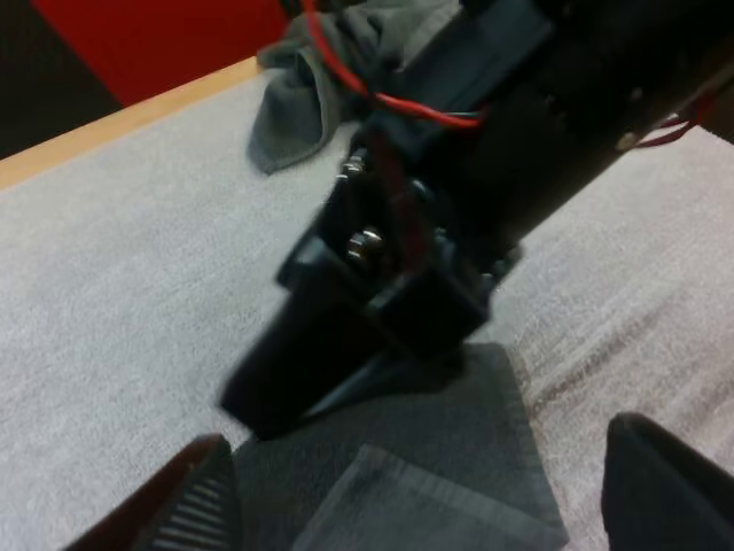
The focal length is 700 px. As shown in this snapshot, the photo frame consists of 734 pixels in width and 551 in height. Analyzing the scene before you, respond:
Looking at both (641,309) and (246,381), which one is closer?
(246,381)

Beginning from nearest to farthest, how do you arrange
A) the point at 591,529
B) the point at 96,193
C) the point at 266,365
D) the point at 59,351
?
the point at 266,365 → the point at 591,529 → the point at 59,351 → the point at 96,193

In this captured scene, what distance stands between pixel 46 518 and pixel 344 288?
1.046 feet

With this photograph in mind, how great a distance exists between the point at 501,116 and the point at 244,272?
1.247 ft

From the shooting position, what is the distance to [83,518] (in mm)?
406

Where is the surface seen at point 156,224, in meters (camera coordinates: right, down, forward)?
(-0.181, -0.051, 0.564)

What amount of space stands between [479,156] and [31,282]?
1.456ft

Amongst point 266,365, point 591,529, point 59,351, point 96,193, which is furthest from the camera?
point 96,193

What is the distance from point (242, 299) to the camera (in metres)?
0.514

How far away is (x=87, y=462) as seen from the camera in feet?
1.405

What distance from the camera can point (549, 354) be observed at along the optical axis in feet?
1.591

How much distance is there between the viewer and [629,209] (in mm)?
583

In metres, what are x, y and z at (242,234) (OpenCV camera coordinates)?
(-0.111, -0.042, 0.558)

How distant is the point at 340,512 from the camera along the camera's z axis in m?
0.409

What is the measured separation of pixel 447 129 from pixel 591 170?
40 millimetres

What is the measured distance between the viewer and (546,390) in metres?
0.465

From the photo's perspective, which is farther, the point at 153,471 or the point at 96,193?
the point at 96,193

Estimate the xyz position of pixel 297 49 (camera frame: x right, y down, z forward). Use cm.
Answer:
(-7.7, -22.0, 64.9)

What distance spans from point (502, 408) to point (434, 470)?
64mm

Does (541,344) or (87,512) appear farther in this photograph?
(541,344)

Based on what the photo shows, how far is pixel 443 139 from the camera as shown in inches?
7.18

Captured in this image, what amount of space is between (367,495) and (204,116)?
40.6 cm

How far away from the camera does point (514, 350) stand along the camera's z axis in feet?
1.597
